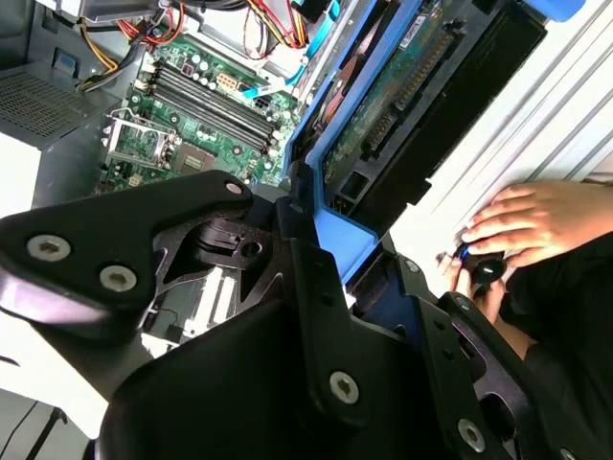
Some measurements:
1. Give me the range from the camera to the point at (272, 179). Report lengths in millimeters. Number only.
448
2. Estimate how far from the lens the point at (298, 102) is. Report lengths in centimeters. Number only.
40.4
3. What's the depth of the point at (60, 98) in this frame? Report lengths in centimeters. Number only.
35.4
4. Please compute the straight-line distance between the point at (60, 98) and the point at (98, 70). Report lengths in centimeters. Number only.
5.6
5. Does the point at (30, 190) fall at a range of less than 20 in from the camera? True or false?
true
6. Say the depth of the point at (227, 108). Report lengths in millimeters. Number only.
401
